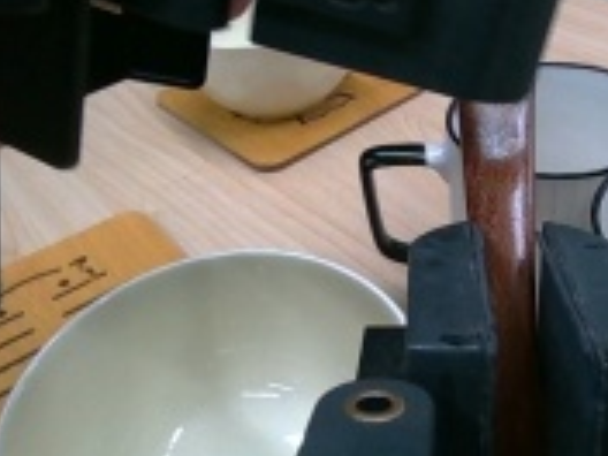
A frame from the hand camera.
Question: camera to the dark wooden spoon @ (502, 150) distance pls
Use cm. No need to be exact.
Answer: 9 cm, roughly.

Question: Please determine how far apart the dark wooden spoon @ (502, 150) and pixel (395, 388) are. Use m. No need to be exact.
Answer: About 0.04 m, straight-line.

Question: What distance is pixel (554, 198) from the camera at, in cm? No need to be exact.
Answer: 26 cm.

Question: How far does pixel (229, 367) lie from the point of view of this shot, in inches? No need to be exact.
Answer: Approximately 11 in.

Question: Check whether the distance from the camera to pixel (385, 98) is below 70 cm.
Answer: yes

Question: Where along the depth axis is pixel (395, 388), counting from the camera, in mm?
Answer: It's about 70 mm away.

